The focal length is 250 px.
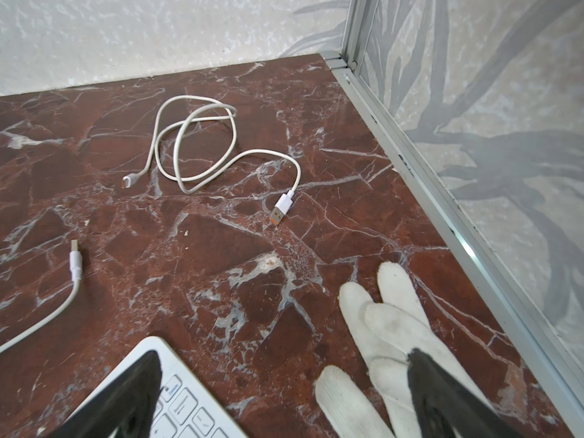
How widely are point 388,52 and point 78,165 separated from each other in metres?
0.47

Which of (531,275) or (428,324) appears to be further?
(531,275)

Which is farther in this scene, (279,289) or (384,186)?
(384,186)

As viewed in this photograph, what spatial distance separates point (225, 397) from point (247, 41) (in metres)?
0.47

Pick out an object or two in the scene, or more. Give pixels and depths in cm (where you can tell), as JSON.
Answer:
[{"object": "coiled cable", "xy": [198, 152]}, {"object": "white glove", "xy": [376, 329], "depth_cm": 19.3}]

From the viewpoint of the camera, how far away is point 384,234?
25.3 centimetres

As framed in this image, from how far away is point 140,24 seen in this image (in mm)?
356

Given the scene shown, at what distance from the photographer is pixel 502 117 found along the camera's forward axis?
0.27 m

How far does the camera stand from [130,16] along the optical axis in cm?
34.7

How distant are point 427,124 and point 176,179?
34.5cm

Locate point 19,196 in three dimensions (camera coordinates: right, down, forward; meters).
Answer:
(-0.293, -0.022, 0.251)

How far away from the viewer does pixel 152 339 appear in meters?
0.19

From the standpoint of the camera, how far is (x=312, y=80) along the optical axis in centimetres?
38.7

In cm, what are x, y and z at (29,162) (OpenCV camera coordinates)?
(-30.8, -6.2, 27.6)

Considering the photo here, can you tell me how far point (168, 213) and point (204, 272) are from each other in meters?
0.08

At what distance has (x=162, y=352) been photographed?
0.18 meters

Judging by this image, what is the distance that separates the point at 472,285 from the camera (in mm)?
230
